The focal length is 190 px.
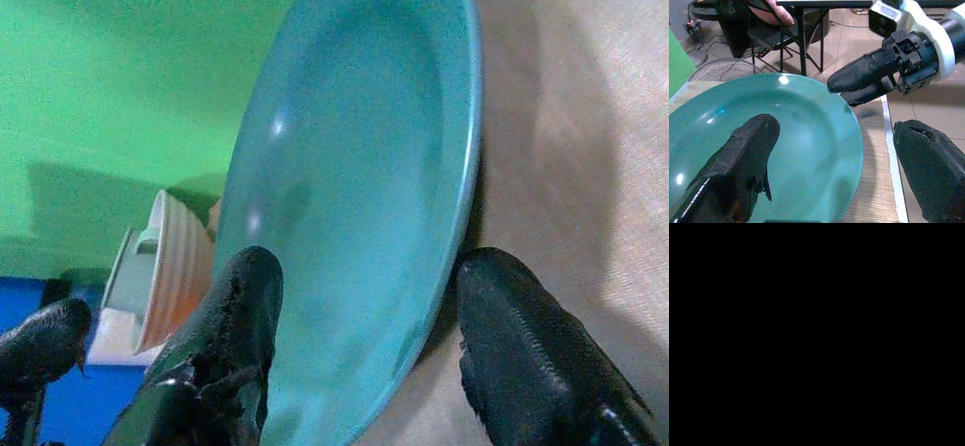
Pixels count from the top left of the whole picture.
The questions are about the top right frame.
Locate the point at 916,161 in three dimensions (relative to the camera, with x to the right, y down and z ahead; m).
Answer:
(0.043, 0.021, 0.081)

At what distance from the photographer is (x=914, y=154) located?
0.270 ft

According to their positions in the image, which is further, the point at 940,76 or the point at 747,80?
the point at 747,80

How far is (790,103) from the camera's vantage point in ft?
0.769

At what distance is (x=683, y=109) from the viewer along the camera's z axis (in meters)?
0.215

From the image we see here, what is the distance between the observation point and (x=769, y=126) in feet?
0.295

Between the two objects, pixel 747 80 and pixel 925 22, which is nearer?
pixel 925 22

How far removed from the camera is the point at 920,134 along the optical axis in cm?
7.9

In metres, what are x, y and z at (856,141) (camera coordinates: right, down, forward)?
(0.037, 0.028, 0.178)

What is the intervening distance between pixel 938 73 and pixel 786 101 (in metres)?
0.163

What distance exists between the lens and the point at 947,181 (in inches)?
2.45

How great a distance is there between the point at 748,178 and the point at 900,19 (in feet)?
0.625

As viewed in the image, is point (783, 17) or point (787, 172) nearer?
point (787, 172)

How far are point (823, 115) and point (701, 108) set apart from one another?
0.474 ft

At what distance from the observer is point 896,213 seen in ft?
0.539

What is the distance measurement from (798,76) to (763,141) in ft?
0.547

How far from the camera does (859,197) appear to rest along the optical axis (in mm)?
174
